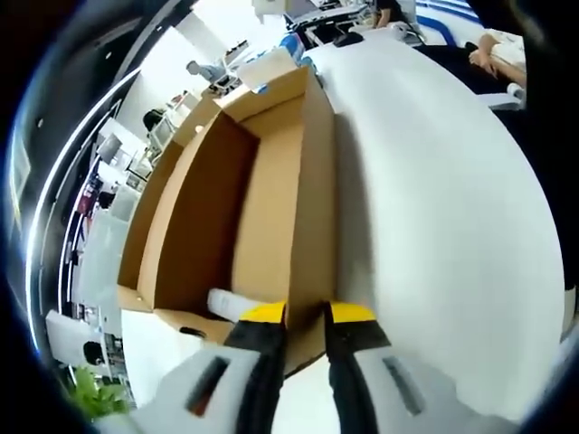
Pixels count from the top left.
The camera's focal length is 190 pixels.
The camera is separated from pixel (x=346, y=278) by 16.1 cm.
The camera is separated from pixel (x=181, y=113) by 210.2 cm.
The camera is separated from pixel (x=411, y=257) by 14.1 cm.
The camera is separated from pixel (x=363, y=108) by 23.2 cm.
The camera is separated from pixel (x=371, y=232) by 16.7 cm.
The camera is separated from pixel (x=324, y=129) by 19.3 cm.
